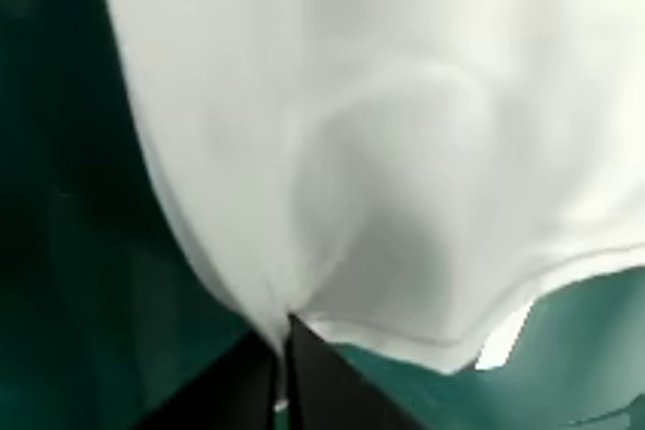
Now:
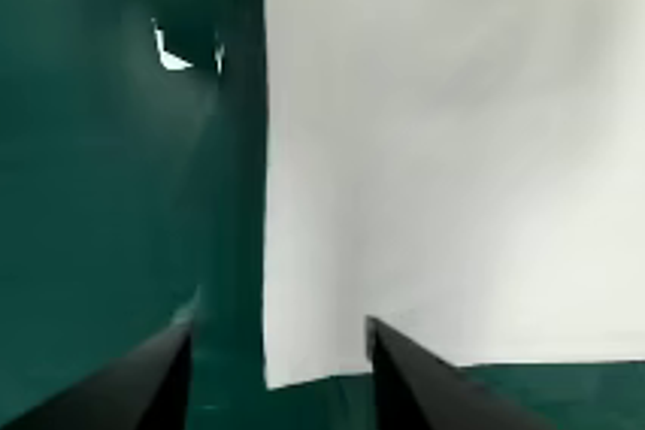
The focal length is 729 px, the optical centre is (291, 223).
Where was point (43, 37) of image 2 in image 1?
out of view
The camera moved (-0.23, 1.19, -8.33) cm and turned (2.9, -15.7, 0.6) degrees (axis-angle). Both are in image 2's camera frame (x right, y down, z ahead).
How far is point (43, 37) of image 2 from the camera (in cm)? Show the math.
Match in image 1: out of view, so can't triangulate
Depth ≈ 20.9 cm
